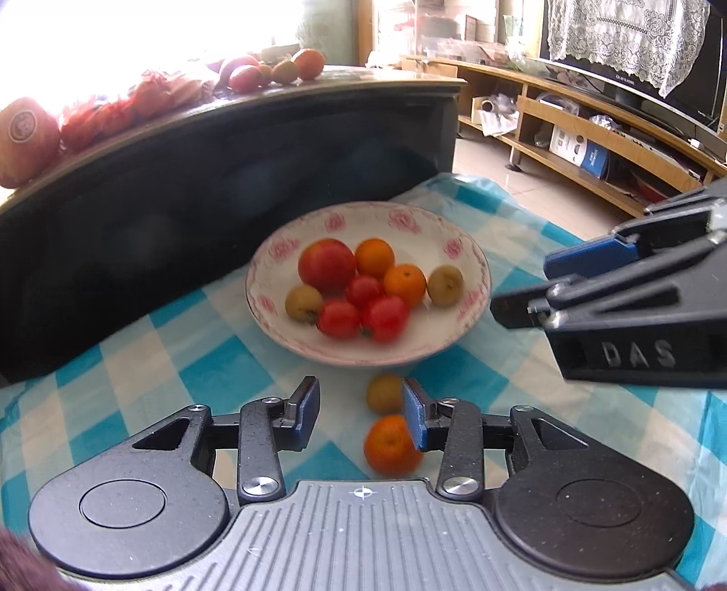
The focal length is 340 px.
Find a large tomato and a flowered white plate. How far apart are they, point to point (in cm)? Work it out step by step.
Large tomato: pixel (326, 265), depth: about 24.2 cm
Flowered white plate: pixel (422, 238), depth: about 29.6 cm
Difference across the image: about 8.5 cm
Depth difference = 29.6 - 24.2 = 5.4 cm
Total distance = sqrt(difference across the image^2 + depth difference^2) = sqrt(8.5^2 + 5.4^2) = 10.1 cm
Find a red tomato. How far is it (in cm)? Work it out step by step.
Location: (385, 317)
Edges: (371, 337), (399, 297)
Size in pixels = sqrt((399 - 371)^2 + (337 - 297)^2) = 49 px
True size: about 3.2 cm
Depth = focal length * true size / size in pixels = 340 * 3.2 / 49 = 22.2 cm
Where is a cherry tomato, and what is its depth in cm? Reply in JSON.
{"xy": [364, 288], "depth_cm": 23.5}
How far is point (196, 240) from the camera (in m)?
0.27
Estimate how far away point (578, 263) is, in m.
0.14
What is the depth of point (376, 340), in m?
0.22
